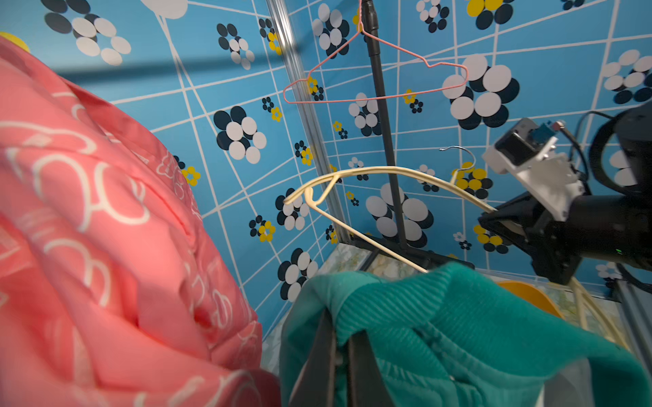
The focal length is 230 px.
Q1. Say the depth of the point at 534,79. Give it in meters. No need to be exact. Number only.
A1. 0.42

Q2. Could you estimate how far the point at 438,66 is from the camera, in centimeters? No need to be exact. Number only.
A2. 50

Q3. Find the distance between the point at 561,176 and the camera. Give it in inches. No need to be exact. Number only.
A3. 9

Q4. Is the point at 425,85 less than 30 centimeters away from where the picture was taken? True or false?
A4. False.

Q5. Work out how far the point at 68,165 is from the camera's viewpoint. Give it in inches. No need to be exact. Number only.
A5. 5

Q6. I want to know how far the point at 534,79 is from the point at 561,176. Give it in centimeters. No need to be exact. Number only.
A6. 31

